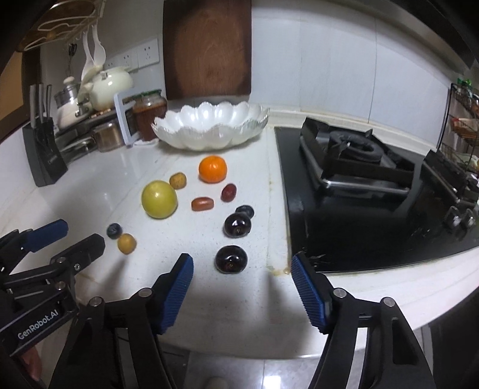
(1) Any idea how wide the dark plum near <232, 258> is? Round it.
Solution: approx. 3 centimetres
(2) For this image, determine the depth of the green-yellow round fruit near <158, 196>. Round it.
Solution: approx. 21 centimetres
(3) If I drew a straight line from the green-yellow round fruit near <158, 196> to the dark berry near <113, 231>, how long would it be? Round it.
Solution: approx. 8 centimetres
(4) the depth at the black gas stove near <366, 206>? Round it.
Solution: approx. 23 centimetres
